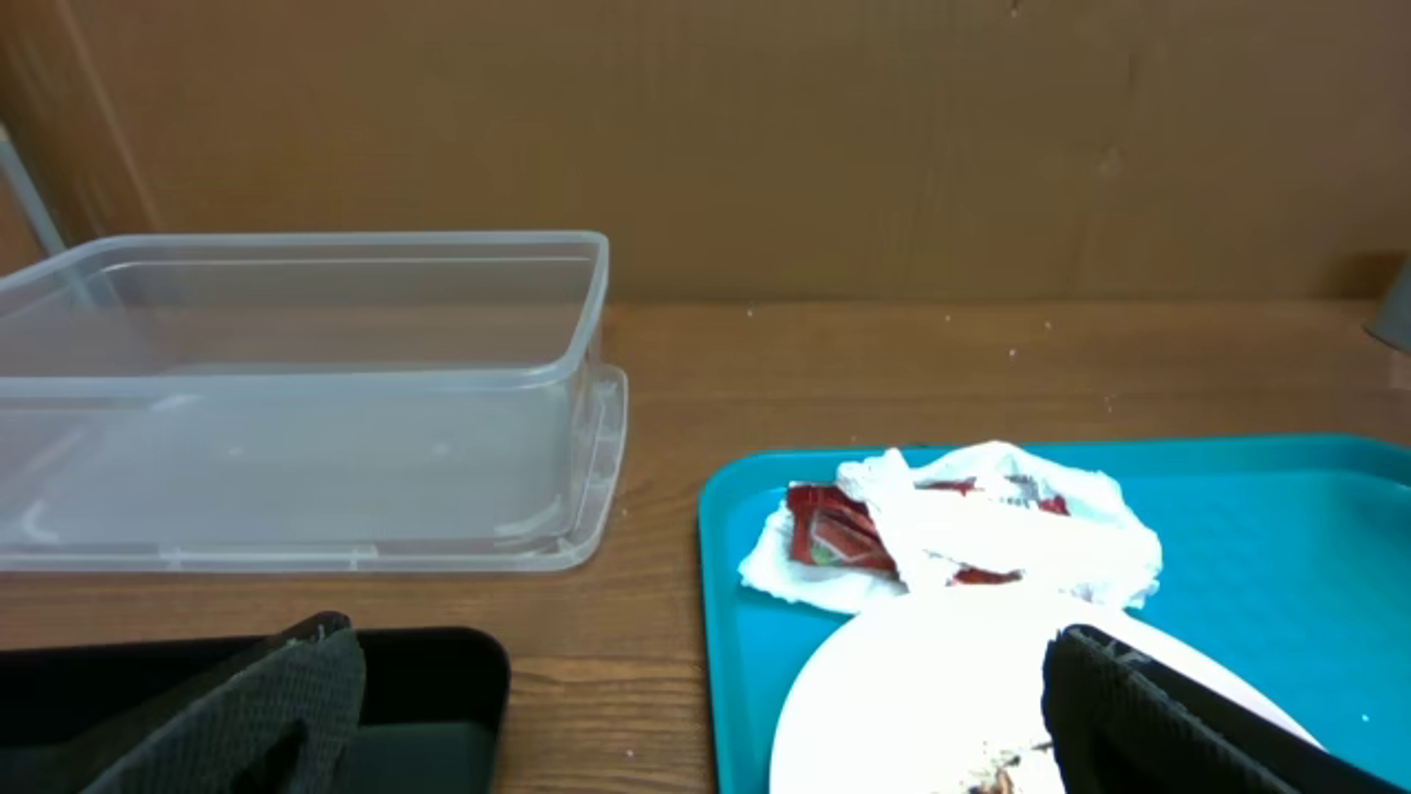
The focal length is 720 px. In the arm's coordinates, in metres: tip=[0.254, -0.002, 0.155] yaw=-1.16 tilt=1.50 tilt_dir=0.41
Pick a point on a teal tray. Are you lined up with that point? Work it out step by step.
Teal tray: at (1275, 514)
Going straight down, the gripper lands: below the image
Offset right in the image ~ 0.300 m
Offset up in the image ~ 0.225 m
Image right, in the arm's axes = (cos(yaw), sin(yaw)) = (cos(-1.16), sin(-1.16)) = (0.399, -0.917)
Image up, in the arm's axes = (-sin(yaw), cos(yaw)) = (0.917, 0.399)
Move = offset right * image right + offset up * image up = 0.300 * (0.399, -0.917) + 0.225 * (0.917, 0.399) = (0.326, -0.185) m
Target = tip + move = (0.254, -0.002) + (0.326, -0.185) = (0.580, -0.187) m
Length of the move = sqrt(0.326**2 + (-0.185)**2) = 0.375 m
Lined up (within 0.02 m)? 0.375 >= 0.02, so no
